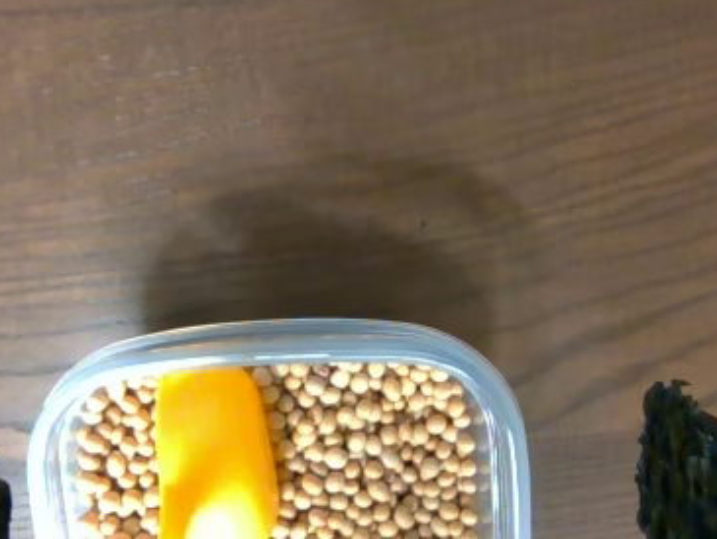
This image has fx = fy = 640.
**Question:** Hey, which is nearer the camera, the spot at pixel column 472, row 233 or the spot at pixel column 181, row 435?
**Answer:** the spot at pixel column 181, row 435

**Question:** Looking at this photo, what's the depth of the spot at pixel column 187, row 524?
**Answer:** 7.4 inches

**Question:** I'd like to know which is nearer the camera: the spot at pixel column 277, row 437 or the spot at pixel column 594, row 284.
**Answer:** the spot at pixel column 277, row 437

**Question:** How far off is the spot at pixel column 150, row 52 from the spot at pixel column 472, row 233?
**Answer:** 5.9 inches

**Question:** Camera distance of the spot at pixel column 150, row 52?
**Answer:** 9.7 inches

